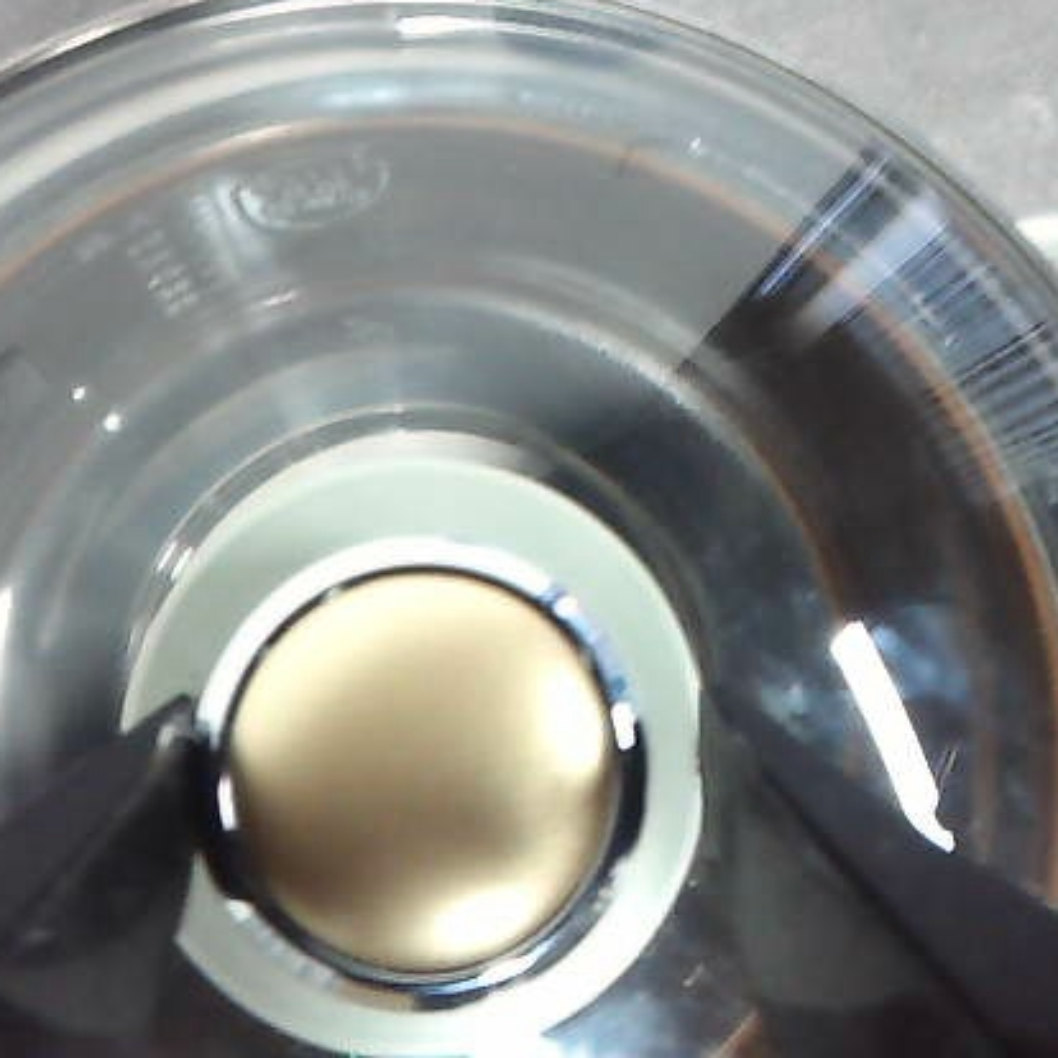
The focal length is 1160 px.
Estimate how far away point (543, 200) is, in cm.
21.2
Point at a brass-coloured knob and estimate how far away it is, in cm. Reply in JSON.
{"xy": [420, 744], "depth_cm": 11.4}
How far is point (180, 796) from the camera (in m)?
0.11
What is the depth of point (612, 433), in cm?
26.9
